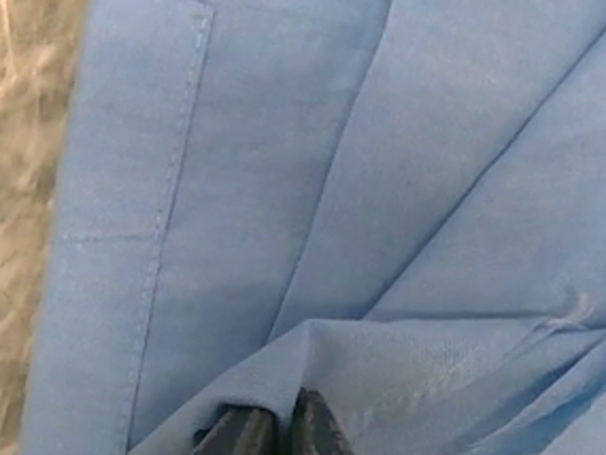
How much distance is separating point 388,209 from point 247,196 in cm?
3.0

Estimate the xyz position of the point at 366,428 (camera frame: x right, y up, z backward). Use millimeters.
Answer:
(14, -43, -173)

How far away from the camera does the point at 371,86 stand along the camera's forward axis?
0.174 metres

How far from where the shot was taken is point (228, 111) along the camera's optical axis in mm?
168

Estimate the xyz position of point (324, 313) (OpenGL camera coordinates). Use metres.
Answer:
(0.005, -0.018, -0.175)

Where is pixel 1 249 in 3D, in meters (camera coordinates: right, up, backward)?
(-0.058, -0.005, -0.161)

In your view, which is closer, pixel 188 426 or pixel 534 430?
pixel 188 426

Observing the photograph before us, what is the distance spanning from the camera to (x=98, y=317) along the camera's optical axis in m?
0.166

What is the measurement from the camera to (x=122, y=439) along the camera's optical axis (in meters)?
0.169

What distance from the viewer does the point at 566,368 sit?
7.29 inches

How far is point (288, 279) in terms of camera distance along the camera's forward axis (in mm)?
173

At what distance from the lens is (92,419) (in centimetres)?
16.7

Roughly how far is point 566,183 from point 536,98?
0.066ft

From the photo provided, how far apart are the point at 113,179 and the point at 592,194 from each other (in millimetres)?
106

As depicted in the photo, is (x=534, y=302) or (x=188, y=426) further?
(x=534, y=302)

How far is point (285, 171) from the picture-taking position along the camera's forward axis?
17.2cm

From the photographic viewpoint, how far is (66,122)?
16.2cm

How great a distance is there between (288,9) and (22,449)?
0.103 m

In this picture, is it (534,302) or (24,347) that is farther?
(534,302)

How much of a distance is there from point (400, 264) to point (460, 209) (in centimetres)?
1.8

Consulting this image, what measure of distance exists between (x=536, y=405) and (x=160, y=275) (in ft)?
0.290
